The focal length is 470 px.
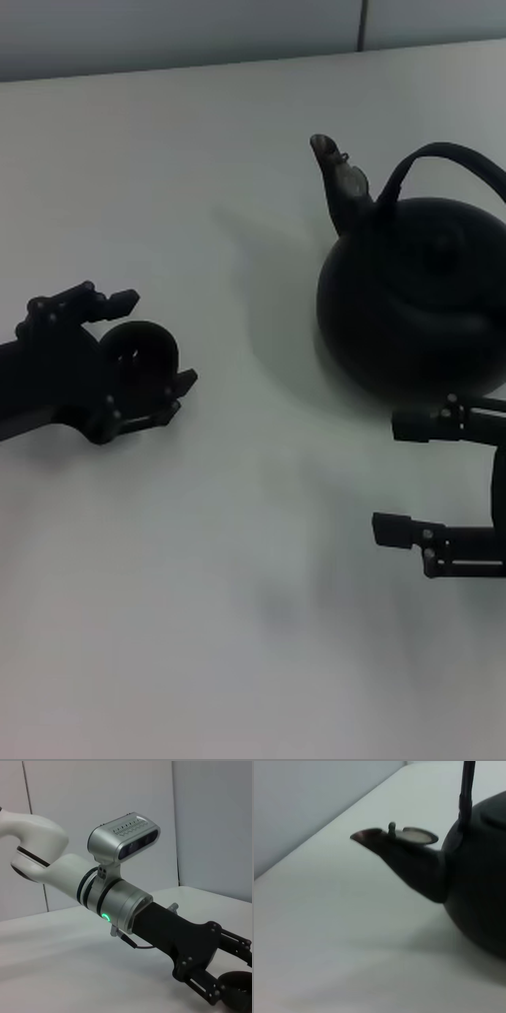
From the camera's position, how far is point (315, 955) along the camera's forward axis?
34.1 cm

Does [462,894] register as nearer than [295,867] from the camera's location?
Yes

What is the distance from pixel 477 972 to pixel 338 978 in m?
0.090

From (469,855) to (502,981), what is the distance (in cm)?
7.8

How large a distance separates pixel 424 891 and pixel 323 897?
5.76 inches

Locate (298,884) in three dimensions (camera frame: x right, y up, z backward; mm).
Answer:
(-79, 3, -449)

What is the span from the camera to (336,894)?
1.369 ft

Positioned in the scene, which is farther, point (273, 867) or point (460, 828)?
point (273, 867)

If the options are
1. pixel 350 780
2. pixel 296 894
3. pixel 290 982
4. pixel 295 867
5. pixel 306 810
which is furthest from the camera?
pixel 350 780

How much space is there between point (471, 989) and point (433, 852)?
8.5cm

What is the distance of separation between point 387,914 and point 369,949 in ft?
0.149

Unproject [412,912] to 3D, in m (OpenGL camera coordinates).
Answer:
(0.025, -0.020, -0.368)

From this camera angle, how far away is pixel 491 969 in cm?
29.5

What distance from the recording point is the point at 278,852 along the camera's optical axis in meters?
0.514

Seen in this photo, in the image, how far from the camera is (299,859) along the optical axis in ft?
1.650

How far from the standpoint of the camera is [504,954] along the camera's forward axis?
0.931 feet

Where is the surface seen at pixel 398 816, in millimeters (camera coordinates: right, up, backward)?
(23, 85, -561)

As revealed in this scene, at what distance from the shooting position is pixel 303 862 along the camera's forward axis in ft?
1.617

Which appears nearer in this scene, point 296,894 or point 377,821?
point 296,894

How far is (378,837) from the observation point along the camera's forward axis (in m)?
0.285

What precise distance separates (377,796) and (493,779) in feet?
0.507

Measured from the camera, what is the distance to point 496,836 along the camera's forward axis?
0.265 meters

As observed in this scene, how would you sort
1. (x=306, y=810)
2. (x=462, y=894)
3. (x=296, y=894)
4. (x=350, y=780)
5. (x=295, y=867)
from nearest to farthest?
(x=462, y=894) → (x=296, y=894) → (x=295, y=867) → (x=306, y=810) → (x=350, y=780)
